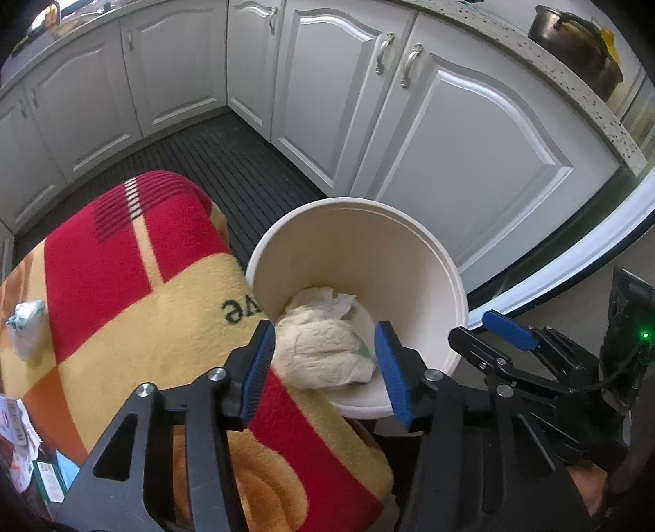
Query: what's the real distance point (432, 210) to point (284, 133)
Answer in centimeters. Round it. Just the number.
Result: 62
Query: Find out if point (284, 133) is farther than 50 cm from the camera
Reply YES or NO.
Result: YES
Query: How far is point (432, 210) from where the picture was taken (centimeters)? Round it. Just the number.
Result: 54
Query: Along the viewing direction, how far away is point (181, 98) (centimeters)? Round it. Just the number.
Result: 85
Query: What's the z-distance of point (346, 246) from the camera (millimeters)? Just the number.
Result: 389
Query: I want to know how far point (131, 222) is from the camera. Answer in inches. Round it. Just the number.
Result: 7
